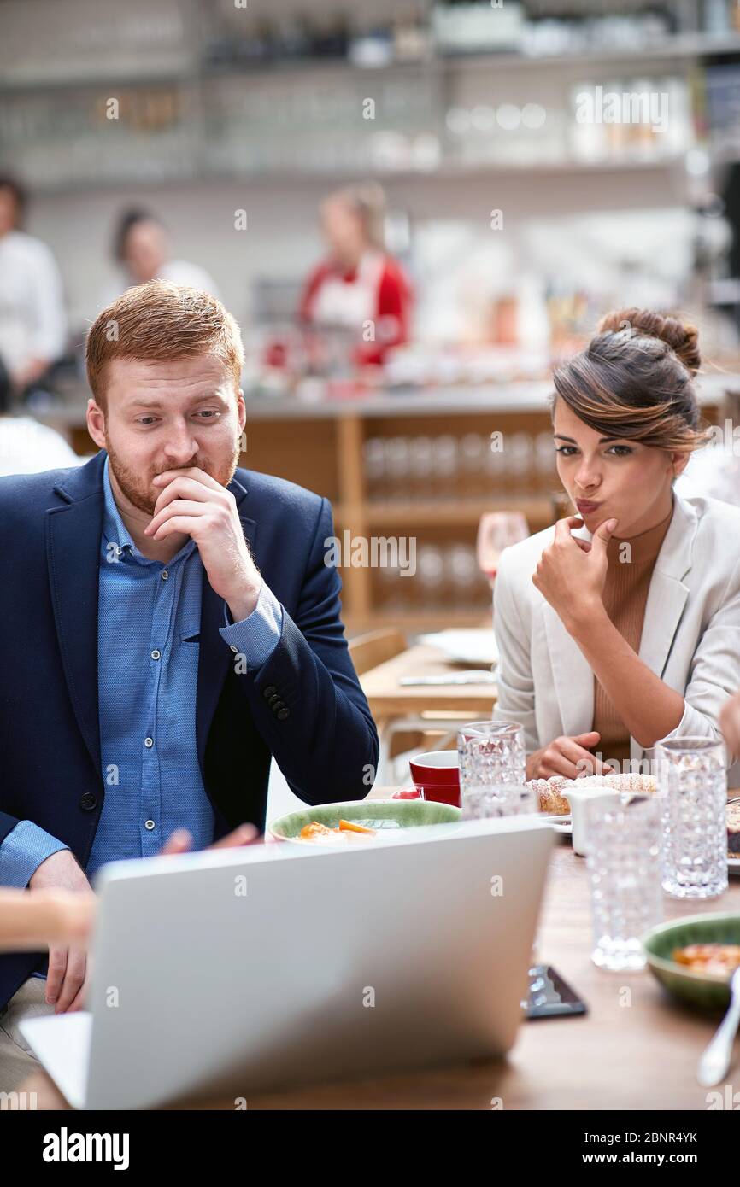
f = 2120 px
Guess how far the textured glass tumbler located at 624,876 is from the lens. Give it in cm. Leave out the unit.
163
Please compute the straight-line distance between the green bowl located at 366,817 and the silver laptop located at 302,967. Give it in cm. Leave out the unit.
40
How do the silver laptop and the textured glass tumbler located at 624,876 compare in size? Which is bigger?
silver laptop
